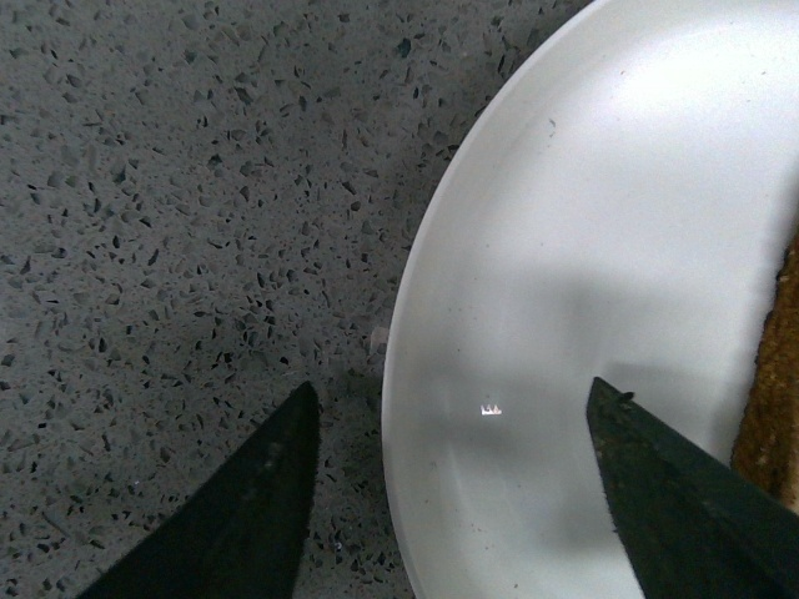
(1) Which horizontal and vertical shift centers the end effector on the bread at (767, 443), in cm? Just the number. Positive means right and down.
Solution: 6.8, 1.0
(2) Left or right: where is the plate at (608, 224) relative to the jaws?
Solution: right
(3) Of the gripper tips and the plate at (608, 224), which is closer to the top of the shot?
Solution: the plate at (608, 224)
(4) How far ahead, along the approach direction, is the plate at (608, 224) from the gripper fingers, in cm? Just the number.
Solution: 2.4
